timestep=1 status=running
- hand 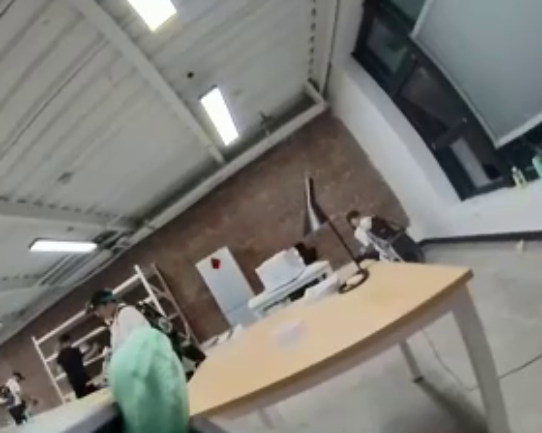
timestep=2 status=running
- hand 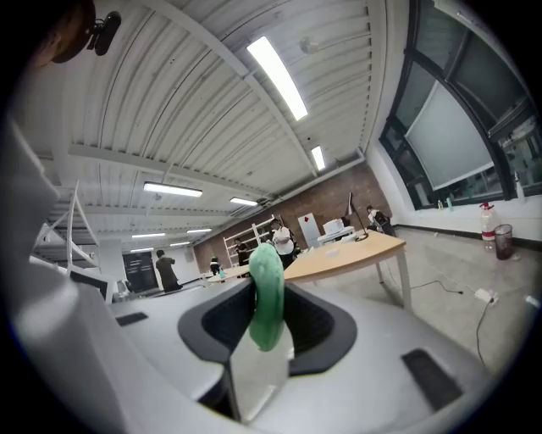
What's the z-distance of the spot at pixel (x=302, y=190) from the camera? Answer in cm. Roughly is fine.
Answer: Depth: 477 centimetres.
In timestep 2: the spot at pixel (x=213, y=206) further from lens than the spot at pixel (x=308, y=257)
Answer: Yes
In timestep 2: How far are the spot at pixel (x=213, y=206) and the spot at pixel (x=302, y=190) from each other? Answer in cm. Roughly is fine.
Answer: They're about 340 centimetres apart.
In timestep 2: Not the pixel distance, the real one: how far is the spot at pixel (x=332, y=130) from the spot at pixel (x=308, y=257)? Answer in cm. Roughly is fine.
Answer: Close to 288 centimetres.
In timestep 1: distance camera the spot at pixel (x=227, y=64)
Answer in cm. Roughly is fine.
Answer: It's 301 centimetres away.
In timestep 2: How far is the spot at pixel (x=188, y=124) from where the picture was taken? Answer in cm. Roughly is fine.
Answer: The depth is 143 centimetres.
